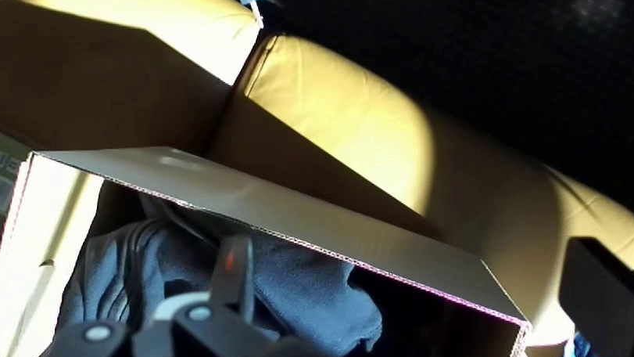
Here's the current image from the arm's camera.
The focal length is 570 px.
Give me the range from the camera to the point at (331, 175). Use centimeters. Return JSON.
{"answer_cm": 68.8}
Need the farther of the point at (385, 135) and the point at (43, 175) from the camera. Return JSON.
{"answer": "point at (385, 135)"}
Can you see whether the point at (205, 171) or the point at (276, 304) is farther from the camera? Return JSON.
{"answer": "point at (205, 171)"}
